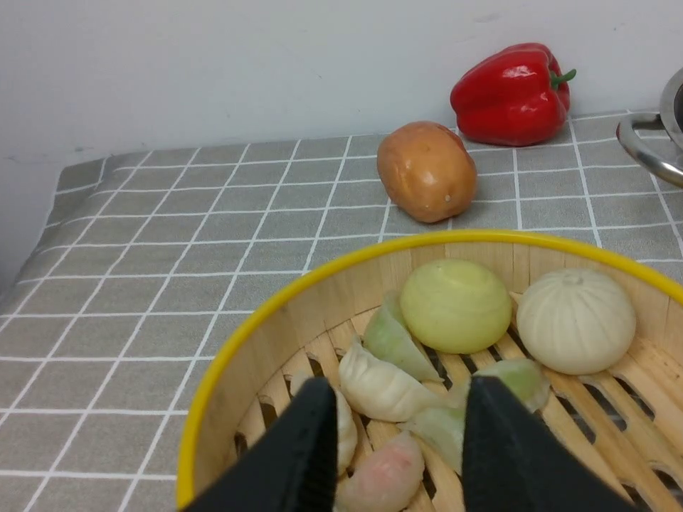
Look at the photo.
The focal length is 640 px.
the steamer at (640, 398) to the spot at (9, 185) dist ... 60.8 cm
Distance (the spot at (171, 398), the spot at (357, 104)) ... 31.4 cm
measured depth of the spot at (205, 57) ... 54.9 cm
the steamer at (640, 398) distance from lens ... 28.1 cm
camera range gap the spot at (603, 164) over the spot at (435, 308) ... 15.4 cm
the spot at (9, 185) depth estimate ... 65.8 cm
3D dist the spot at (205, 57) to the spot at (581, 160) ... 31.6 cm
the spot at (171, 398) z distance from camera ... 34.7 cm
